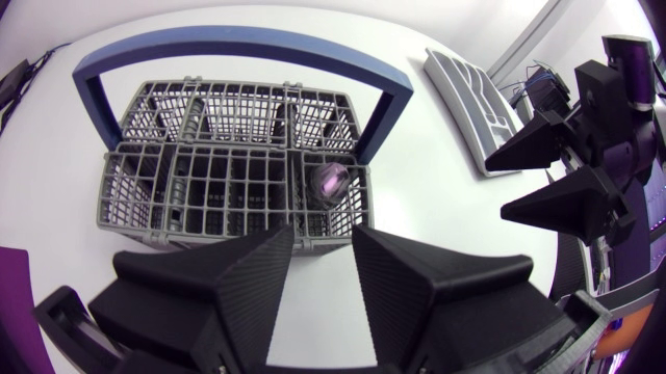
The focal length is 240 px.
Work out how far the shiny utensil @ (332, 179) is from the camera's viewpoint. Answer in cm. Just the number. 16.1
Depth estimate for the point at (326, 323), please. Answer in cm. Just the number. 23.1
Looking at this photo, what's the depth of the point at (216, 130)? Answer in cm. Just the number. 16.9
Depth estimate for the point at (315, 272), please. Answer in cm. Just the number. 25.8
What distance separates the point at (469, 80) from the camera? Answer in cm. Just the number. 54.5
